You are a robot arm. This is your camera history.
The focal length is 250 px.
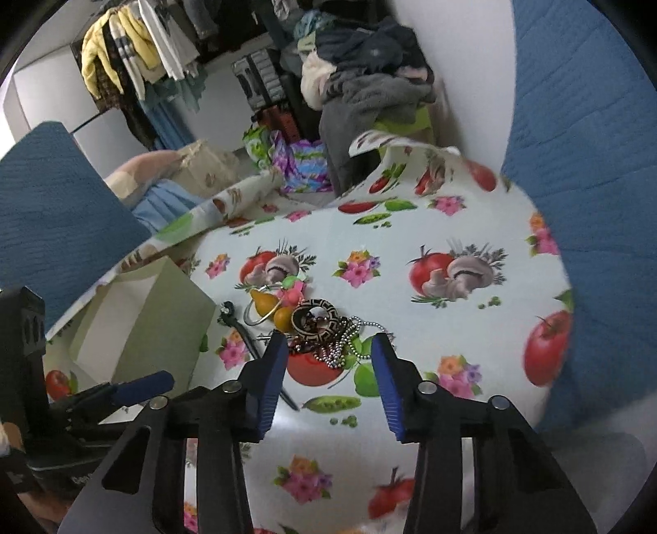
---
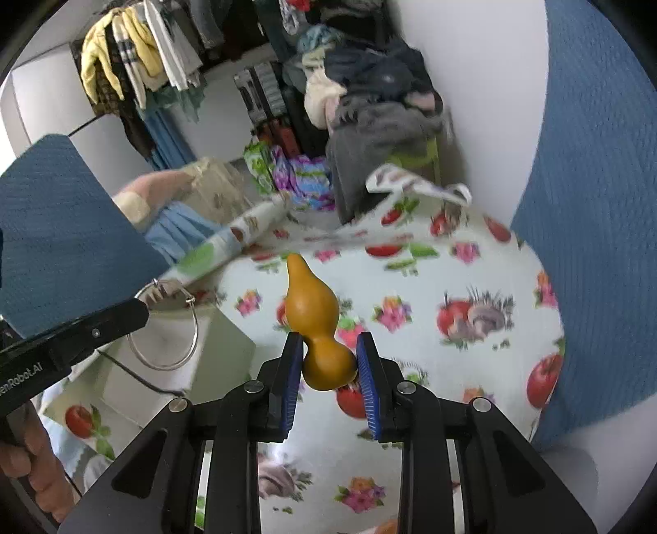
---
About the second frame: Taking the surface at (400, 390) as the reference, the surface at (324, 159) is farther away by 1324 millimetres.
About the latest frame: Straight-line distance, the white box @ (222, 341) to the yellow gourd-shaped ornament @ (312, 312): 215 millimetres.
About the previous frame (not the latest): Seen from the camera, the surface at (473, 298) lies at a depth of 233 millimetres.
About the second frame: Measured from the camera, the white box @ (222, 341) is 289 millimetres away.
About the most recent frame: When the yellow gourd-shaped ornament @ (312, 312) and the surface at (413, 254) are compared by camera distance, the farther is the surface at (413, 254).
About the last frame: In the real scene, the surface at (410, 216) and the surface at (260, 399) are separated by 587 millimetres, point to point.
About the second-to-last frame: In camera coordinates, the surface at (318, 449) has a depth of 190 millimetres.
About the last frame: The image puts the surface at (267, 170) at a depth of 1356 millimetres.
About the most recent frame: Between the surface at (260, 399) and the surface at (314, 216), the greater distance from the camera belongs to the surface at (314, 216).
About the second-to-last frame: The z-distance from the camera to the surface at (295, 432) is 205 millimetres.
